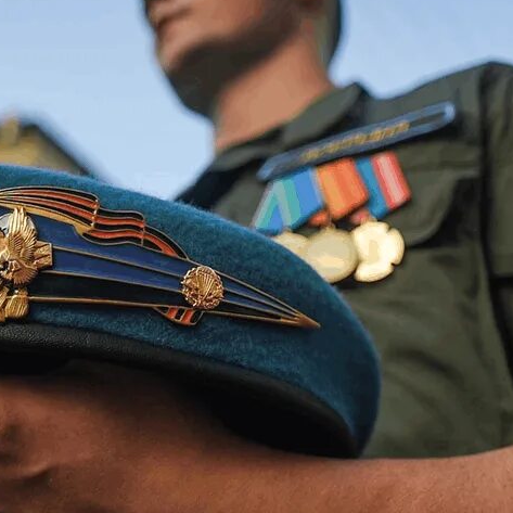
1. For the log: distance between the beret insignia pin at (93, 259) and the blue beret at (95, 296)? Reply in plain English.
1.3 cm or so.
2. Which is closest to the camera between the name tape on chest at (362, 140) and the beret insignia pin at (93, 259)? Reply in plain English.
The beret insignia pin is nearer the lens.
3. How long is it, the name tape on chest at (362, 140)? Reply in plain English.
Approximately 11.9 cm.
